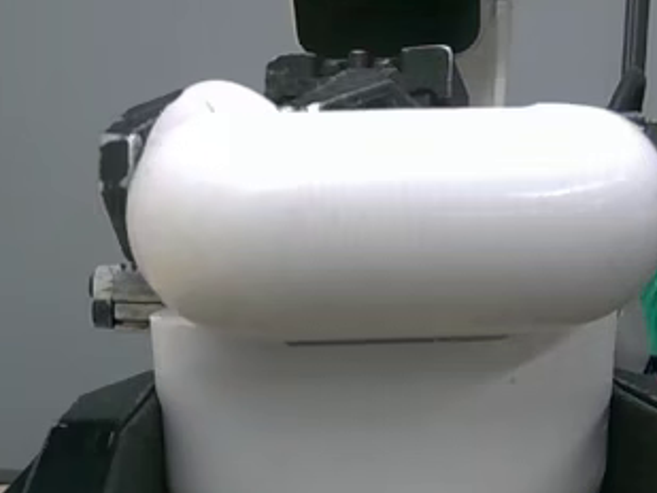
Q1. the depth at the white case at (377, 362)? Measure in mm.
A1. 85

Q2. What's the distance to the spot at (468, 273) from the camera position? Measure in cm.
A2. 7.2

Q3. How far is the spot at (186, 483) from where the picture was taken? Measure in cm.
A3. 8.9

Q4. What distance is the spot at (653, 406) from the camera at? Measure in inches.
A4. 3.3

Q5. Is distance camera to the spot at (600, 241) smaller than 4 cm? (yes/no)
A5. No

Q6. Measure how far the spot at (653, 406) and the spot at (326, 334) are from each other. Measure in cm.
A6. 3.5

